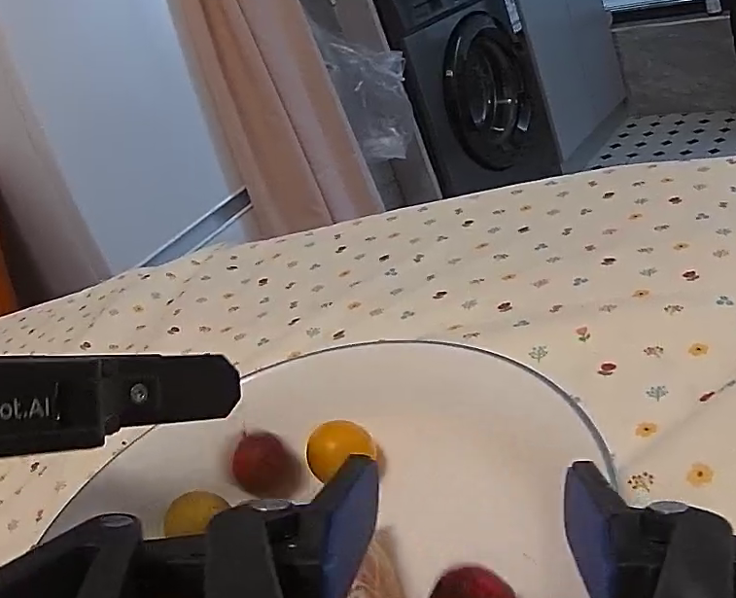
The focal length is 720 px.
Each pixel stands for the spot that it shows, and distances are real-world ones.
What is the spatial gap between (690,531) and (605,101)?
2.583m

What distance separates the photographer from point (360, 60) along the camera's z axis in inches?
57.91

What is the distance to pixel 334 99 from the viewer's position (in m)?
1.362

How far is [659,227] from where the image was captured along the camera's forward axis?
13.95 inches

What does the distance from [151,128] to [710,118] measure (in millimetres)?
2003

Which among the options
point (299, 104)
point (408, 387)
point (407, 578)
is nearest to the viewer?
point (407, 578)

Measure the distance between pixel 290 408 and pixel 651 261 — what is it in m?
0.181

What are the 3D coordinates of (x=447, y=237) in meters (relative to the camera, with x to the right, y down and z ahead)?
(0.048, -0.037, 0.438)

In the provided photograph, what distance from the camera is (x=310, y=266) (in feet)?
1.552

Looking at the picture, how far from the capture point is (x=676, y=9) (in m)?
2.365

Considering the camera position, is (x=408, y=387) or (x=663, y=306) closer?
(x=408, y=387)

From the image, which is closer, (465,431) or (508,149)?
(465,431)

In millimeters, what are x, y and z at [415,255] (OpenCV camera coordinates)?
(28, -26, 432)

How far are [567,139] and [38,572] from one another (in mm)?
2310

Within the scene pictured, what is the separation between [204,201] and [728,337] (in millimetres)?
1107

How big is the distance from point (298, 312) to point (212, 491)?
16.5 cm

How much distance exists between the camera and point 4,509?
0.348 m

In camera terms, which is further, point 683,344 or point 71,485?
point 71,485

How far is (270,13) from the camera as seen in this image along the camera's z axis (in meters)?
1.249

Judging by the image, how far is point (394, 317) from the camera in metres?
0.373

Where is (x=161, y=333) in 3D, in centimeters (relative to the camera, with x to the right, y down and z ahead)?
(-13.5, 2.2, 45.9)

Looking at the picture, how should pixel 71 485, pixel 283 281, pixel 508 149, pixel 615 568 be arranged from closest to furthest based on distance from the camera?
pixel 615 568 → pixel 71 485 → pixel 283 281 → pixel 508 149

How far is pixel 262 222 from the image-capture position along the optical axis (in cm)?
134.1
